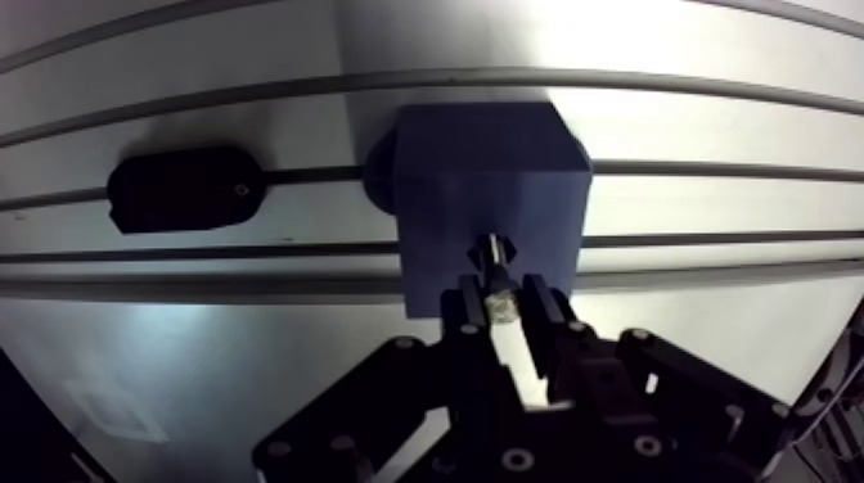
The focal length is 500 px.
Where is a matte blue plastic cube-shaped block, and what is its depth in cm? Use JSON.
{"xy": [490, 158], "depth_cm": 18.5}
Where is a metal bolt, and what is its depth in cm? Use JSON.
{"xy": [646, 443], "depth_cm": 8.0}
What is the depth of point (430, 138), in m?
0.202
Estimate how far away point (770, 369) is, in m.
0.337
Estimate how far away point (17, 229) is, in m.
0.288
